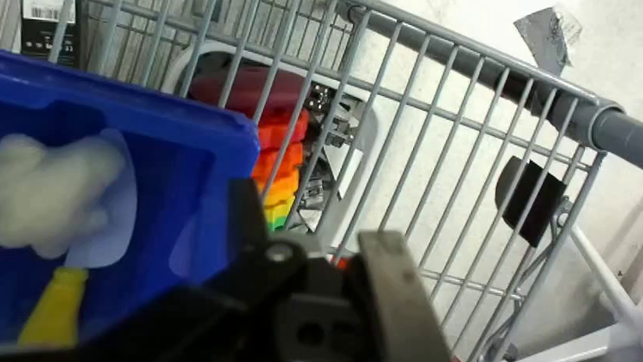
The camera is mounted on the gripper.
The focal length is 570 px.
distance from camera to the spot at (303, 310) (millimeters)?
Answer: 105 millimeters
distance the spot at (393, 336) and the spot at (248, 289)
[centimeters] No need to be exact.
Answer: 4 centimeters
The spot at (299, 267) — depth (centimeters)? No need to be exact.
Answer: 12 centimeters
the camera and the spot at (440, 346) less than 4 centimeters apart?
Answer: no
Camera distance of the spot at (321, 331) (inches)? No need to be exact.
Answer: 4 inches
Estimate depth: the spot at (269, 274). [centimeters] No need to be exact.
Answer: 11 centimeters
